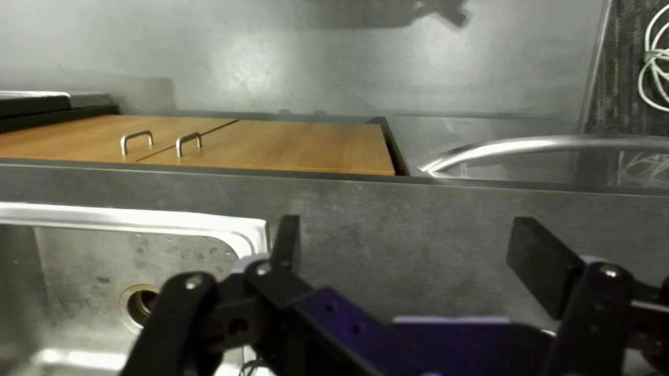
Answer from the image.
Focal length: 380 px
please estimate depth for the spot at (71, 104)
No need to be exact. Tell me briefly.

I'd estimate 115 cm.

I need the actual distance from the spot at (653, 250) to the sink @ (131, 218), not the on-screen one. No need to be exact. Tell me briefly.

Roughly 70 cm.

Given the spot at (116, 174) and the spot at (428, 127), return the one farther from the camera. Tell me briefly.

It would be the spot at (428, 127).

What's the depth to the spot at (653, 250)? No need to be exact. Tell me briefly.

Looks like 49 cm.

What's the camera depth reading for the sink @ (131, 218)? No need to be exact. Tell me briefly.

Looks like 54 cm.

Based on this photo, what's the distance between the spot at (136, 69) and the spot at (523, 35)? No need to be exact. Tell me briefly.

About 133 cm.

